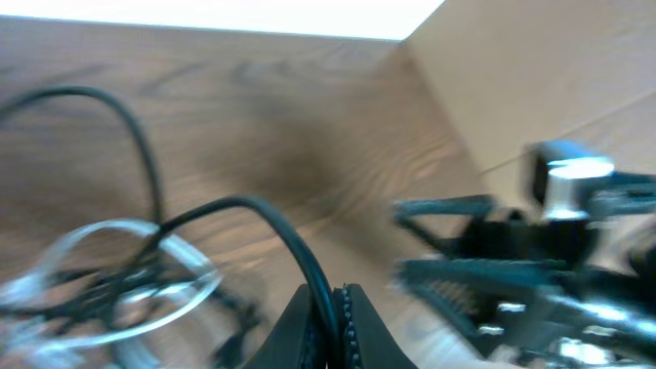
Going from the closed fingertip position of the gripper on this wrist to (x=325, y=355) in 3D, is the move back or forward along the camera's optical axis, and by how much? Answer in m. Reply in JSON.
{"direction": "back", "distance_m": 0.021}

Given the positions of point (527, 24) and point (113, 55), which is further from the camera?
point (527, 24)

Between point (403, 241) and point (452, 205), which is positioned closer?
point (452, 205)

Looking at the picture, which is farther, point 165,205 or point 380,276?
point 380,276

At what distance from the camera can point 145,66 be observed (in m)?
0.41

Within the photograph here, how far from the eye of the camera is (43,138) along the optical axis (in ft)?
1.05

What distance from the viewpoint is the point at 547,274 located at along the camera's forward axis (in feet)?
0.61

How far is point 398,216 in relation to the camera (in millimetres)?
255

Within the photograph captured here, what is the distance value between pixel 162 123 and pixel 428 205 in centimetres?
32.5

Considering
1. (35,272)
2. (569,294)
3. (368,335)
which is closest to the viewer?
(368,335)

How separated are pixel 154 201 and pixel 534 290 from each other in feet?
1.15

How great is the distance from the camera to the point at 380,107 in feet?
2.28

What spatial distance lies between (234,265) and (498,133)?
684 mm

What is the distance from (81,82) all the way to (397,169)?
19.48 inches

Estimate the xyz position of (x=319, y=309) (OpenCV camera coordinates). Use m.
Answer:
(-0.003, 0.030, 0.080)

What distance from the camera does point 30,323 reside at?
26.5cm

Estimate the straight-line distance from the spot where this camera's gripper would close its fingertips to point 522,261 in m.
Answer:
0.16

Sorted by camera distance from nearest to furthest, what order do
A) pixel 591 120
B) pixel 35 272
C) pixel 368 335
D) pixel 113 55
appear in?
pixel 368 335 → pixel 35 272 → pixel 113 55 → pixel 591 120

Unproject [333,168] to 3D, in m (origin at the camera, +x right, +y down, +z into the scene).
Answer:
(0.005, -0.026, 0.540)

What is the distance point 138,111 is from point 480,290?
39.6cm

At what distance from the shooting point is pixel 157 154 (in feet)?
1.25

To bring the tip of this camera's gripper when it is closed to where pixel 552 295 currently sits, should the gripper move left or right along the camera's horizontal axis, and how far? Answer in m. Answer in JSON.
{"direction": "right", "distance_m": 0.116}

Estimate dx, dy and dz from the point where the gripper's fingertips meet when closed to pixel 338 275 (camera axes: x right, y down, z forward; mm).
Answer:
(12, 92, 367)

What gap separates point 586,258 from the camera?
198 millimetres

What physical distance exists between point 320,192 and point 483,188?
50.6cm

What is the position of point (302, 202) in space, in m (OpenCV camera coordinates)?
(-0.040, 0.025, 0.476)

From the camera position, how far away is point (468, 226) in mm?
258
